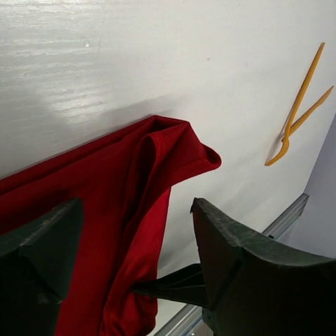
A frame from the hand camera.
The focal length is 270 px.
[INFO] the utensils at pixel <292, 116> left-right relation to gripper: Right.
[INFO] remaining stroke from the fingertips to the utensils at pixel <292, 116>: 22.0 centimeters.
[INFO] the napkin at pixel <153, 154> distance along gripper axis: 4.6 centimeters.
